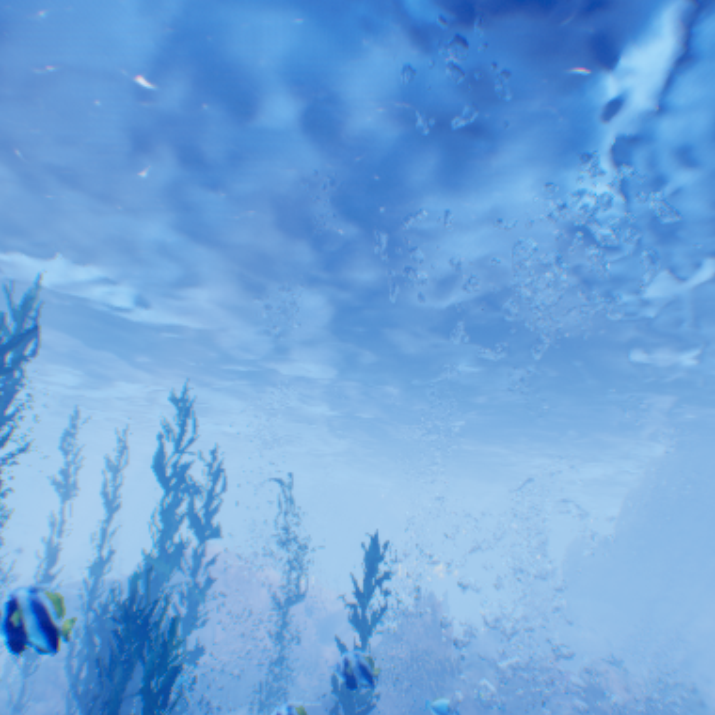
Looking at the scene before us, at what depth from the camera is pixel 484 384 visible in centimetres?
2324

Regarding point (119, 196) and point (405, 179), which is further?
point (119, 196)

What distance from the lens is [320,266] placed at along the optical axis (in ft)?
51.5

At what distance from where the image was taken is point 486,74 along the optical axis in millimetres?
9260

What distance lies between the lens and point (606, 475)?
38.4 metres

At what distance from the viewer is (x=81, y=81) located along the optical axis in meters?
10.7

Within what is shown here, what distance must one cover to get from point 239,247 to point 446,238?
5131 mm

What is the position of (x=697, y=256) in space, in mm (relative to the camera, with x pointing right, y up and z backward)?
(7338, 2094, -12904)

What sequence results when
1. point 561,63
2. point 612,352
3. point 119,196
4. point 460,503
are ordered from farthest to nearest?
point 460,503
point 612,352
point 119,196
point 561,63

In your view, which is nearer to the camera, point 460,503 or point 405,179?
point 405,179

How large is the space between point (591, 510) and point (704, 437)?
1359 inches

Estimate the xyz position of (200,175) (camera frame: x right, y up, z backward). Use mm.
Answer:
(-3070, 3506, -12716)

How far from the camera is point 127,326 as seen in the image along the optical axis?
2202 centimetres

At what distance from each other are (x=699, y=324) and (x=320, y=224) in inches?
409

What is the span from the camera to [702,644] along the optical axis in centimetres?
2541

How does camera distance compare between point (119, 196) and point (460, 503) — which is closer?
point (119, 196)

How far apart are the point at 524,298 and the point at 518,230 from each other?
3264mm

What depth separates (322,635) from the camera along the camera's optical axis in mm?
25134

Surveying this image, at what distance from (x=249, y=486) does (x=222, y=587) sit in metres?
50.9

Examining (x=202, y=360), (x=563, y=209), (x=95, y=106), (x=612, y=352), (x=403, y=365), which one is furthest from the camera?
(x=202, y=360)

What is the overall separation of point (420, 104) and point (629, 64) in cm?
306

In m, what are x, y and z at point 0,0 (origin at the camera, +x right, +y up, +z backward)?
(-4.94, 4.89, -9.41)

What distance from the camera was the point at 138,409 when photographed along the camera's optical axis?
35.9 meters
